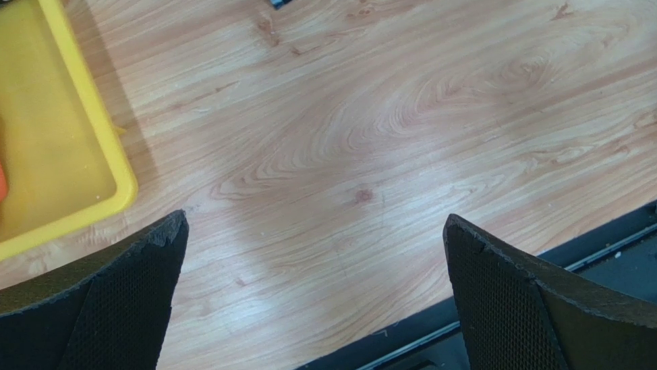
<question>In this picture, how far from the camera is the yellow tray at (x=46, y=124) (centimetres)?</question>
<answer>approximately 35.7 cm</answer>
<question>Along the viewing direction, how far away is the spot at pixel (x=355, y=271) (centimetres)?</question>
<answer>approximately 39.4 cm</answer>
<question>For this image, determine the depth of the spot at pixel (x=79, y=299). Give it in centimetres.</question>
<answer>approximately 8.2 cm</answer>
<question>camera to the spot at pixel (x=216, y=189) distance pls
Give it in centimetres.</question>
<answer>approximately 37.8 cm</answer>
<question>I'd like the distance from the camera to the spot at pixel (x=620, y=249). Give it in centimetres.</question>
<answer>approximately 42.7 cm</answer>
<question>Depth reading at the spot at pixel (x=405, y=108) (centimetres)?</question>
<answer>approximately 39.9 cm</answer>
<question>What distance is there between the spot at pixel (x=79, y=299) and the yellow tray at (x=46, y=124) (centimetres)?</question>
<answer>approximately 34.2 cm</answer>
